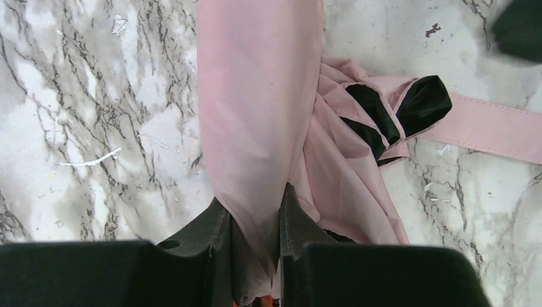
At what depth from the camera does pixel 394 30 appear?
0.529ft

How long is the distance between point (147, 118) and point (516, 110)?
226 mm

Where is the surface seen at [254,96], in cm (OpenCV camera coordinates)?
(-0.7, -2.2, 10.1)

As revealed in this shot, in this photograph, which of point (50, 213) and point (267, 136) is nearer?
point (267, 136)

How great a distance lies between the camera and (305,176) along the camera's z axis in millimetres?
146

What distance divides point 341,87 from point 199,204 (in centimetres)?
11.1

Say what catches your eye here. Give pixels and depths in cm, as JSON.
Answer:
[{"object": "strap", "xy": [492, 128], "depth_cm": 17.0}, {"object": "pale pink umbrella", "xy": [255, 96], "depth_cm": 10.1}]

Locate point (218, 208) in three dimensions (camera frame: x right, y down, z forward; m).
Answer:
(-0.022, 0.020, 0.108)

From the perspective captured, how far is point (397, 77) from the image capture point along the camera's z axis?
155mm

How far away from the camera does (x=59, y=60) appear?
0.533 ft

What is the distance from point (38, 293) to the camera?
0.03 metres

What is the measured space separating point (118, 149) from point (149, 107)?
0.108ft

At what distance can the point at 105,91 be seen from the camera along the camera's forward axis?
165 mm

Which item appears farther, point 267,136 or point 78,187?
point 78,187

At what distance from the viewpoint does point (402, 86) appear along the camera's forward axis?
0.15 metres

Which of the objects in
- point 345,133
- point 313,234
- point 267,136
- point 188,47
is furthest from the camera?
point 188,47

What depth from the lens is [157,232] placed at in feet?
0.58

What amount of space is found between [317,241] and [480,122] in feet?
0.50
